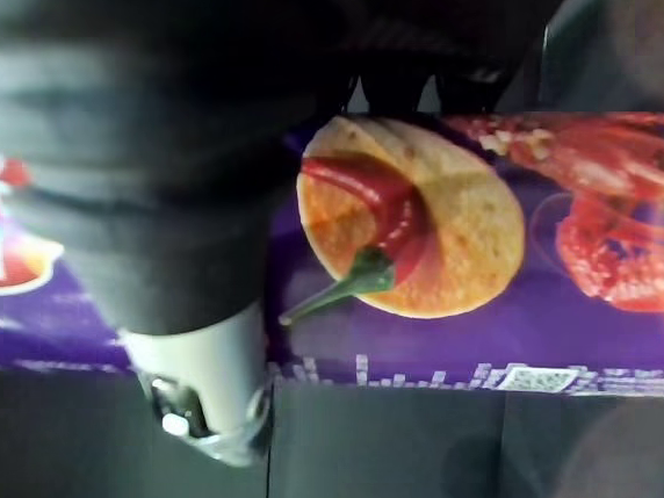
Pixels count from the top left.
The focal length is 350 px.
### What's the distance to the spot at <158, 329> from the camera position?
About 6.1 centimetres

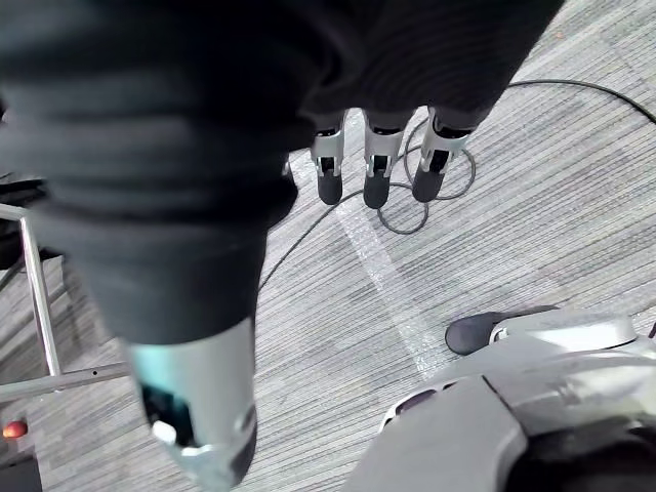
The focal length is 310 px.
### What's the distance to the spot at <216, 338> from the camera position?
About 6.2 centimetres

